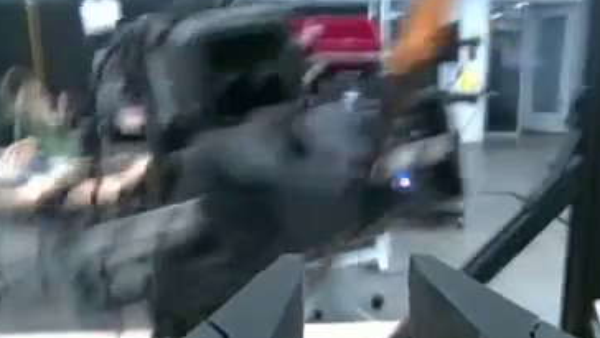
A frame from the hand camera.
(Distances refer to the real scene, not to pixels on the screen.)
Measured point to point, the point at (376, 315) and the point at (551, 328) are 2.56m apart.
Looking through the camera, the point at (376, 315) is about 2.51m away.
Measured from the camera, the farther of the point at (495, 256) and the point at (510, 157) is the point at (510, 157).
